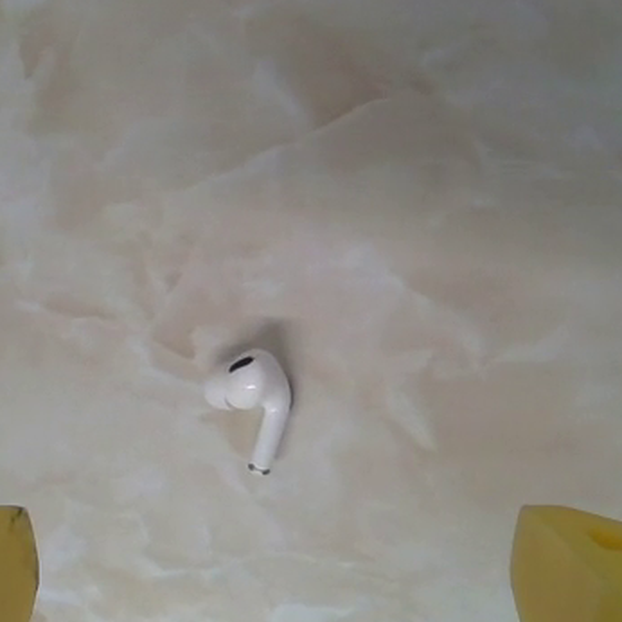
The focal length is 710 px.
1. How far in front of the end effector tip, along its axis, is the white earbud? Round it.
8 cm
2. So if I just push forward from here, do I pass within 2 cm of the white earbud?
Nope
